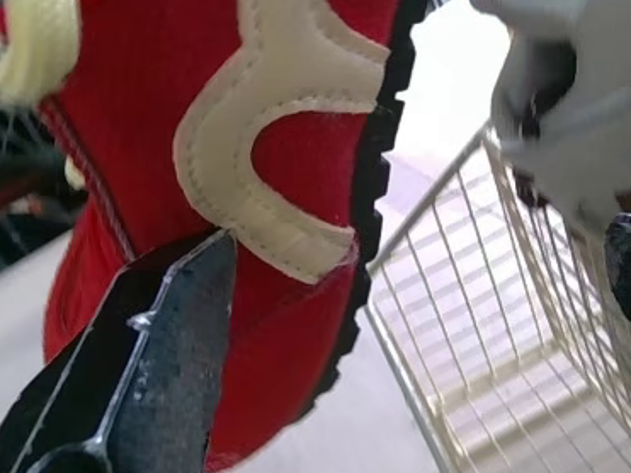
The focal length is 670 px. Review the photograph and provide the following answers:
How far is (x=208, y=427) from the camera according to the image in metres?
0.10

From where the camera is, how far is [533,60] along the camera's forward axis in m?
0.15

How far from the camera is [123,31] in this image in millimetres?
84

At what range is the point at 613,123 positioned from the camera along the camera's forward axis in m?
0.14

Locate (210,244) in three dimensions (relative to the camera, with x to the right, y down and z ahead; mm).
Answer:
(-15, 1, 96)

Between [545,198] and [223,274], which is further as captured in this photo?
[545,198]

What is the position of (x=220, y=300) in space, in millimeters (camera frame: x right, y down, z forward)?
(-14, 9, 102)

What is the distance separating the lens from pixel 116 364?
0.225 ft

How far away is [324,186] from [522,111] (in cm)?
7.8

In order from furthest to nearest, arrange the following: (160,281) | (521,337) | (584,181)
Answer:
(521,337) > (584,181) > (160,281)

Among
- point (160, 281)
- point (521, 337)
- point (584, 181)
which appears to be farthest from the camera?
point (521, 337)

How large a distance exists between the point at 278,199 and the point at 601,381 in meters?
0.23

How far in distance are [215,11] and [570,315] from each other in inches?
8.96

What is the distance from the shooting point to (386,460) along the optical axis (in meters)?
0.31

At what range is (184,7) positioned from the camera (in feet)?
0.28

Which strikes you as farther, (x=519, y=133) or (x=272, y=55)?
(x=519, y=133)

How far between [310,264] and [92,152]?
3.8cm

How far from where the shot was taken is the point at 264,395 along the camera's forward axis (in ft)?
0.42

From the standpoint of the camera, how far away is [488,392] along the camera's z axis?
308 millimetres

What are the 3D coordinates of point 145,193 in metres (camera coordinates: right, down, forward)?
(-0.025, -0.006, 0.099)

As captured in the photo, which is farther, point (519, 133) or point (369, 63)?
point (519, 133)
